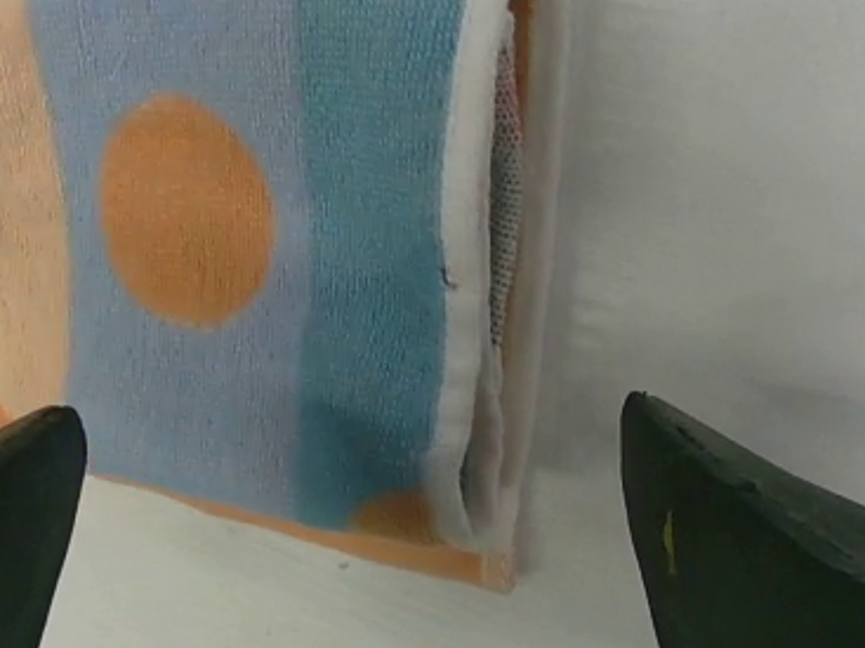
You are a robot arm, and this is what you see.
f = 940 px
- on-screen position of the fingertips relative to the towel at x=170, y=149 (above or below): below
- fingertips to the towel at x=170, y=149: 6.2 centimetres
